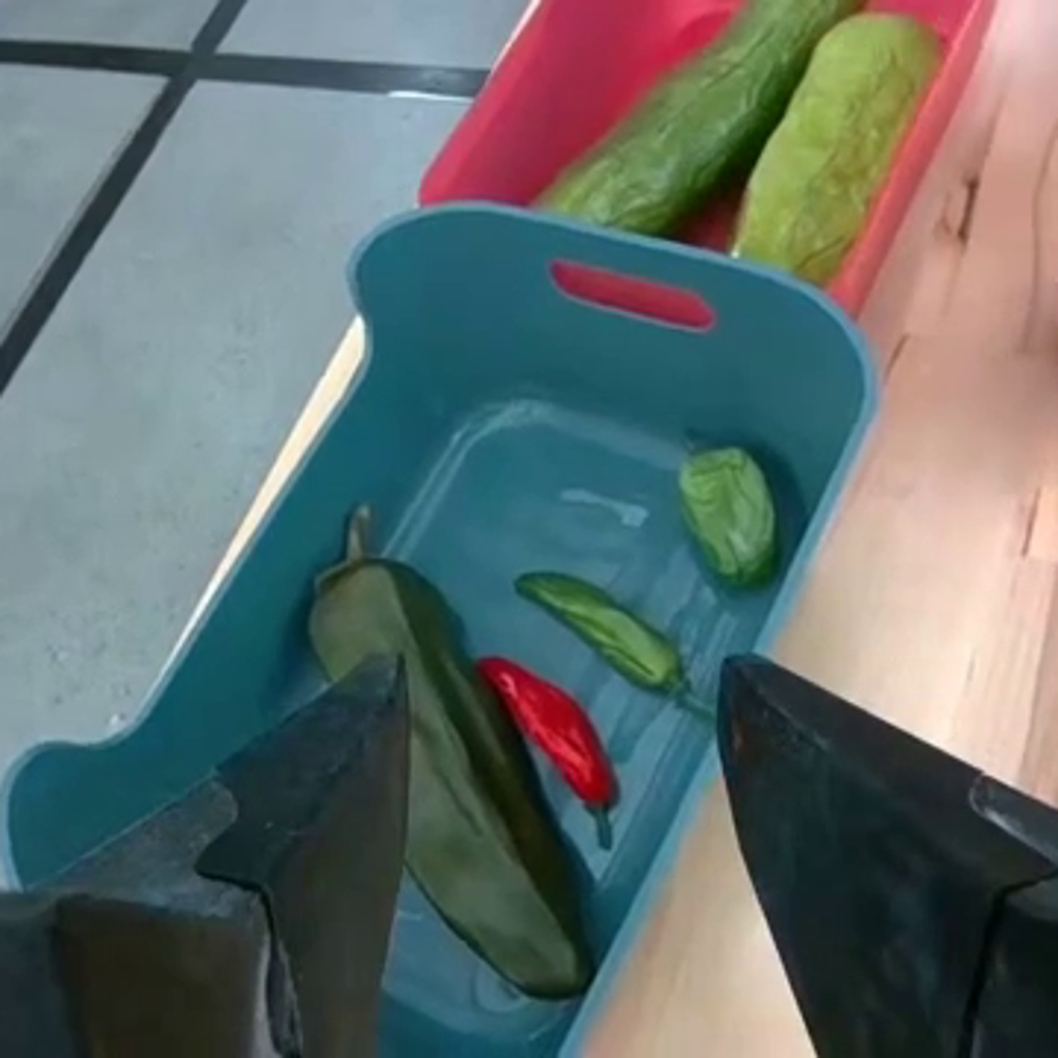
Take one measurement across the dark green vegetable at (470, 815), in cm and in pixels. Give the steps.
Real span ≈ 13.9 cm
Edges: (348, 533), (549, 997)
Apparent span = √((549 − 348)² + (997 − 533)²) = 506 px
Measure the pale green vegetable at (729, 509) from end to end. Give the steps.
Real span ≈ 3.8 cm
Edges: (702, 454), (765, 581)
Apparent span = √((765 − 702)² + (581 − 454)²) = 142 px
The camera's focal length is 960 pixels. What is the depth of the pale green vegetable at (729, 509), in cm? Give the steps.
Depth = focal length × real span ÷ apparent span = 960 × 3.8 ÷ 142 = 25.7 cm
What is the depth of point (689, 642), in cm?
26.6
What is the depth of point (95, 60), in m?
1.93
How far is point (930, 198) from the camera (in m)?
0.31
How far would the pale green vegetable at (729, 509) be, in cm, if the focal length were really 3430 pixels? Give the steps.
Depth = focal length × real span ÷ apparent span = 3430 × 3.8 ÷ 142 = 91.8 cm
